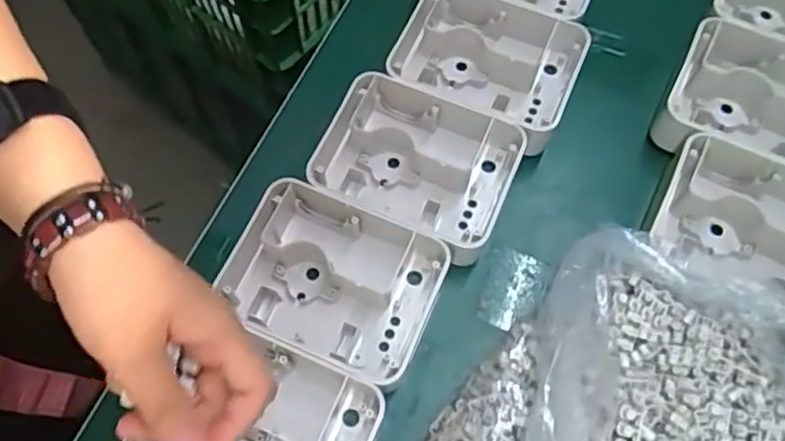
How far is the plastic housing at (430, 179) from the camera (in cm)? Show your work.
Endpoints: (335, 113), (502, 206)
Actual size ≈ 13.2 cm
Apparent size = sqrt((502 - 335)^2 + (206 - 113)^2) = 191 px
Focal length ≈ 670 px
Distance = focal length * actual size / apparent size = 670 * 13.2 / 191 = 46.3 cm
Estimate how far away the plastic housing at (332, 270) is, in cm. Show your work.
Endpoints: (239, 239), (427, 321)
Actual size ≈ 13.2 cm
Apparent size = sqrt((427 - 239)^2 + (321 - 239)^2) = 205 px
Distance = focal length * actual size / apparent size = 670 * 13.2 / 205 = 43.1 cm
